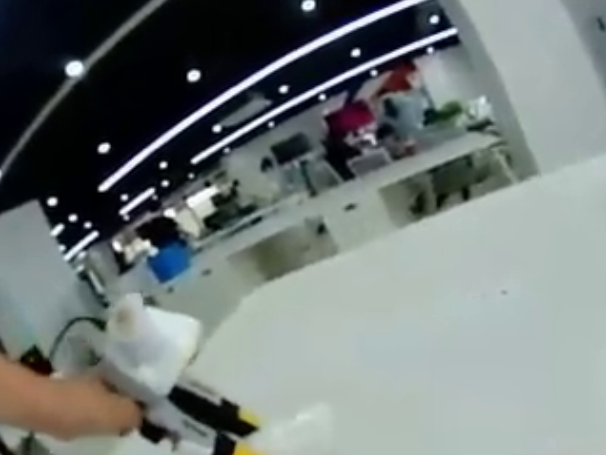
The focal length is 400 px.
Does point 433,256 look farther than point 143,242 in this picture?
No

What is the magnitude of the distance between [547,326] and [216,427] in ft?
1.194

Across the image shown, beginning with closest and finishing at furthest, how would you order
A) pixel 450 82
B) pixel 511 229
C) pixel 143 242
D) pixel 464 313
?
pixel 464 313 < pixel 511 229 < pixel 143 242 < pixel 450 82

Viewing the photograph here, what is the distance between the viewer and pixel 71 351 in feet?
11.967

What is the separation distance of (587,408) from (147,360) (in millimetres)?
355

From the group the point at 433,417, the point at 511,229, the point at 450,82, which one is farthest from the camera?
the point at 450,82

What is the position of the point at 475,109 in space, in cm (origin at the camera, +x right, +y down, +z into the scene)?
(222.2, -164.2, 479.0)

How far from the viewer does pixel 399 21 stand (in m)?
5.161

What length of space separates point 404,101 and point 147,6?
2864 mm

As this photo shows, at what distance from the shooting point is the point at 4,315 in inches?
142.66

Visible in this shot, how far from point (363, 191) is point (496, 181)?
1409 millimetres

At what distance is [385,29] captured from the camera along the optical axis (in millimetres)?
5231

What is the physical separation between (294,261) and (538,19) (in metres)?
2.902

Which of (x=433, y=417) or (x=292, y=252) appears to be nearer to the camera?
(x=433, y=417)

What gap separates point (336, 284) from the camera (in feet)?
2.895

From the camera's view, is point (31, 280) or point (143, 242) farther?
point (143, 242)

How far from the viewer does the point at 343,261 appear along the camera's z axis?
104.1 centimetres

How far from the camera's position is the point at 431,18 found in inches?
200.39

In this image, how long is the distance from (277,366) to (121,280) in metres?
3.175

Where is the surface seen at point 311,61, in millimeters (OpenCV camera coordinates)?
(93, -2416, 5437)

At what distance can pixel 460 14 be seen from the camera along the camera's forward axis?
91.19 inches

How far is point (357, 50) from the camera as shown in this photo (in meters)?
5.424

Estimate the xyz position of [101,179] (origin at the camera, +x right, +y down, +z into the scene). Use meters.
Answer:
(-2.819, -0.763, 5.117)
